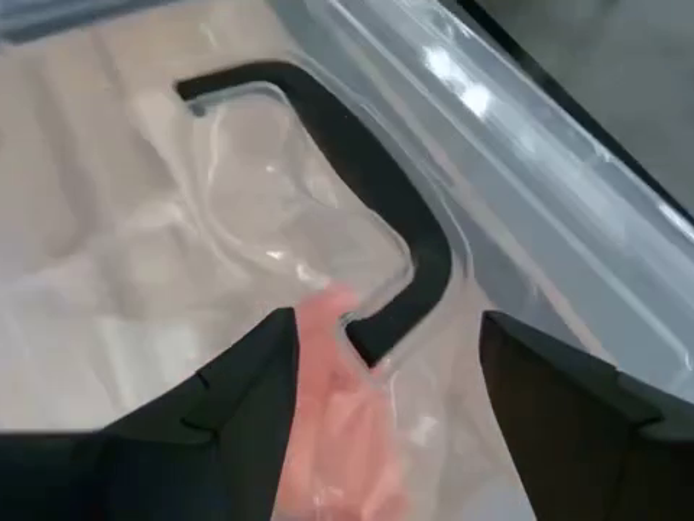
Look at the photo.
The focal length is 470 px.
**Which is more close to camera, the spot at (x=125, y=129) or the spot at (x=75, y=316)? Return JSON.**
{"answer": "spot at (x=75, y=316)"}

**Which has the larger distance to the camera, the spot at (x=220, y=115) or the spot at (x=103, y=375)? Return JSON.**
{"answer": "spot at (x=220, y=115)"}

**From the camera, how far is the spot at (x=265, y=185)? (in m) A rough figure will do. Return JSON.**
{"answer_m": 0.31}

